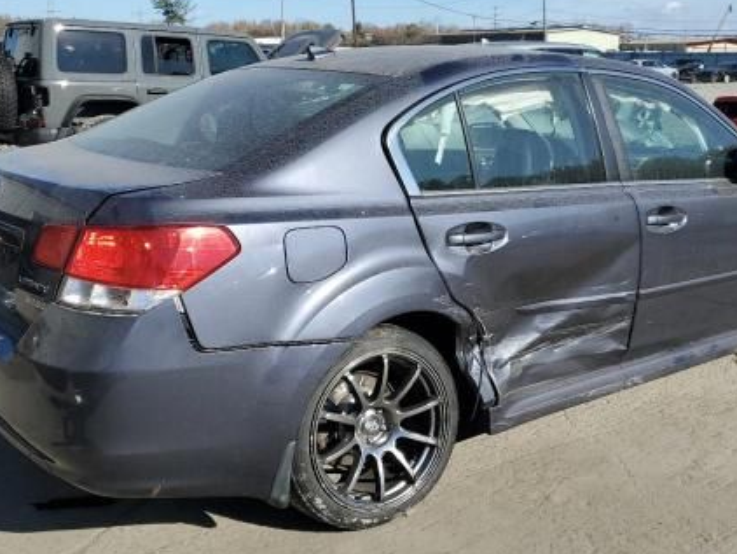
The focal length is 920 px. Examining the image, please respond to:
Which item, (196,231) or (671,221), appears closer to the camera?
(196,231)

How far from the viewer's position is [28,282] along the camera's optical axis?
2888 mm

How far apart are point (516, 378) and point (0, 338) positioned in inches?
69.8

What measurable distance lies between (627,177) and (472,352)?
108cm

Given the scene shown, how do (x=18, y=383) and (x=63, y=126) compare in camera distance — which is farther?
(x=63, y=126)

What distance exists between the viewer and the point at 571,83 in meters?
3.70

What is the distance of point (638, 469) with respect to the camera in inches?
140

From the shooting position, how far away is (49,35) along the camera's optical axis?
442 inches

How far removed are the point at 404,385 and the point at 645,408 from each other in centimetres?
153

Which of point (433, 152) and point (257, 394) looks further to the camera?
point (433, 152)

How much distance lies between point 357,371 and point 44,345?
973 mm

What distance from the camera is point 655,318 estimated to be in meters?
3.82

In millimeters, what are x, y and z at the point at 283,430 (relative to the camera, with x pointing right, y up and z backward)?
(-257, -470, -2838)

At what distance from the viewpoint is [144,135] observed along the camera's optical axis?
3582 millimetres

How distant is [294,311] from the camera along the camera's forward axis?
280cm

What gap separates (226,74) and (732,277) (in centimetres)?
248

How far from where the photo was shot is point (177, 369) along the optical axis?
266 centimetres

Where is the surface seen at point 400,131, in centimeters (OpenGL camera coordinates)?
(11, 50, -318)

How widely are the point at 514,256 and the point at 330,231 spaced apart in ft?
2.53

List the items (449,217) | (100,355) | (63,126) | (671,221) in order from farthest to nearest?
(63,126), (671,221), (449,217), (100,355)

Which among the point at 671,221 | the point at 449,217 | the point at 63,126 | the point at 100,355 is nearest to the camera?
the point at 100,355

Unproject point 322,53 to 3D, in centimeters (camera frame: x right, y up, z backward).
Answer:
(-20, 98, -407)

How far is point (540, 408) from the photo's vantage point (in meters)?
3.47
